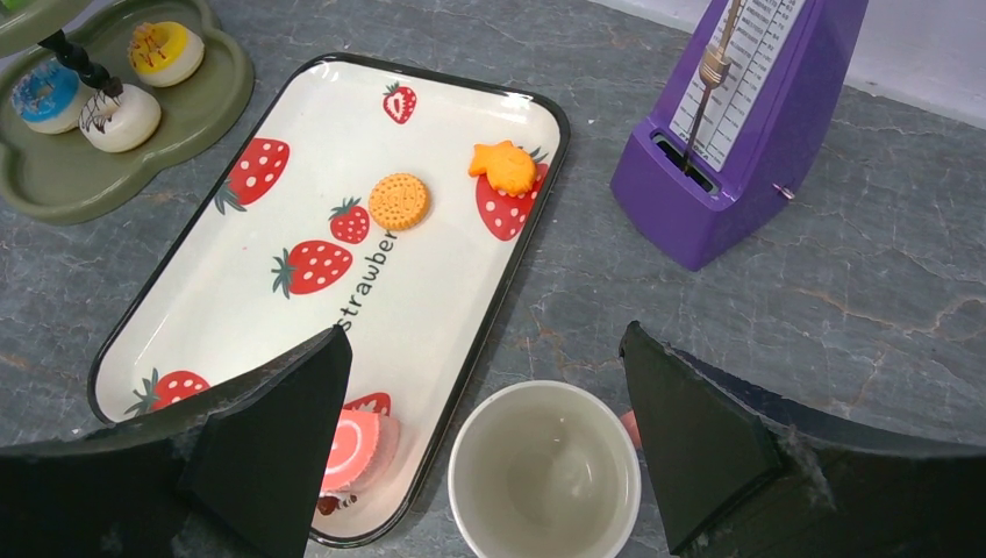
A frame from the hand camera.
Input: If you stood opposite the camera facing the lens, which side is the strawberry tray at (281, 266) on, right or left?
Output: right
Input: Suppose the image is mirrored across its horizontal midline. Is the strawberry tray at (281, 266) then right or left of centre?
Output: left
